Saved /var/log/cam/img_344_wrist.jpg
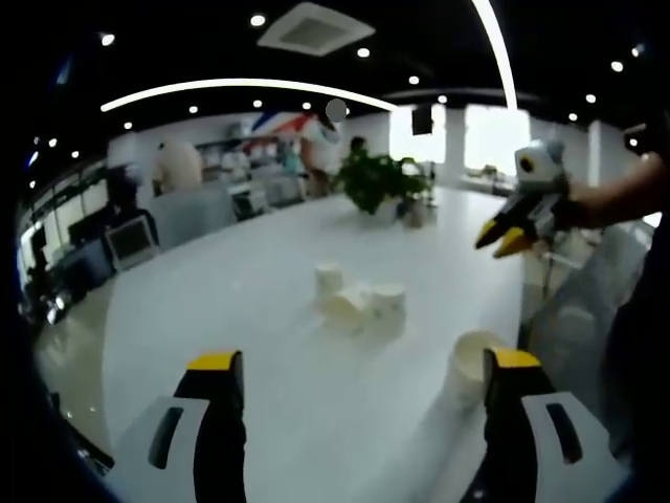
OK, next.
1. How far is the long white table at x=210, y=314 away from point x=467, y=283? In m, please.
0.602 metres
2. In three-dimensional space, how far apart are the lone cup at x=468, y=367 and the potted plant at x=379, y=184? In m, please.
0.706 metres
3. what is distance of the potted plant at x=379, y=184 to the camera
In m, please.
0.782 metres
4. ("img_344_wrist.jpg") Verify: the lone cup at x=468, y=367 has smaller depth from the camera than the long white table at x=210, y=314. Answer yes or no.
yes
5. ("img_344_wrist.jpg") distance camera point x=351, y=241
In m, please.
0.754 metres
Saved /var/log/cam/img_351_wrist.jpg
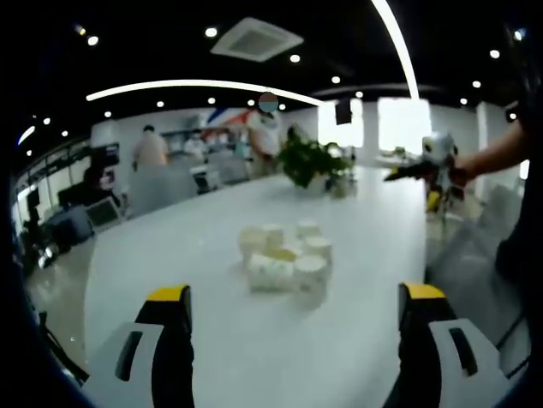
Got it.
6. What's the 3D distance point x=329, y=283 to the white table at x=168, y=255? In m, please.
0.460 metres
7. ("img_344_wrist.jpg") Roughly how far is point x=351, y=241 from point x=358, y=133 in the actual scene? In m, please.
6.194 metres
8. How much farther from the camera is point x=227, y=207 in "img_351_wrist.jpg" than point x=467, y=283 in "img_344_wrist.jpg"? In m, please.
0.387 metres
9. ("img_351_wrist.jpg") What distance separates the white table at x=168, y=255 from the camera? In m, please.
0.479 metres
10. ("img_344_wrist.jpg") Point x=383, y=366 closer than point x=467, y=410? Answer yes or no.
no
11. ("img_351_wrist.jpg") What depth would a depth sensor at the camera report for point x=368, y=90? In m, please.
3.642 metres
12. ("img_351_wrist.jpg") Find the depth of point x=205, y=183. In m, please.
2.694 metres
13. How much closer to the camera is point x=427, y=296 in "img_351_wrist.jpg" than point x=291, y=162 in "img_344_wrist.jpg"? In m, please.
4.016 metres
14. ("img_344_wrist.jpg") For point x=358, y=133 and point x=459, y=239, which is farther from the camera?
point x=358, y=133
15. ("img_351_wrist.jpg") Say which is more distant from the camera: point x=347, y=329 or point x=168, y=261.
point x=168, y=261
